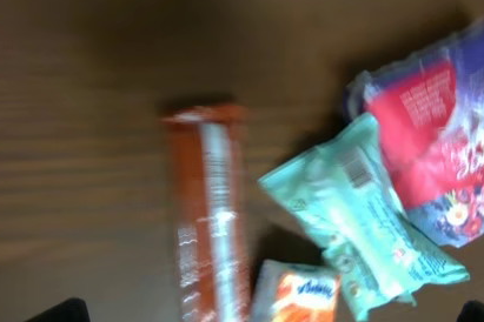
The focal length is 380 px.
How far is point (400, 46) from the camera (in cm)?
29.6
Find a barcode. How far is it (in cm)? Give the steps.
Location: (352, 158)
Opposite edges: (349, 152), (363, 184)
Size in the image = √((363 - 349)² + (184 - 152)²) = 35 px
Real size ≈ 2.2 cm
Depth = focal length × real size / size in the image = 380 × 2.2 / 35 = 23.9 cm
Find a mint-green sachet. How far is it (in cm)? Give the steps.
Location: (331, 187)
Opposite edges: (314, 147), (408, 301)
Size in the image = √((408 - 314)² + (301 - 147)²) = 180 px
Real size ≈ 11.8 cm
Depth = focal length × real size / size in the image = 380 × 11.8 / 180 = 24.9 cm
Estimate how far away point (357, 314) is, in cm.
26.4
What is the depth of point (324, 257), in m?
0.271
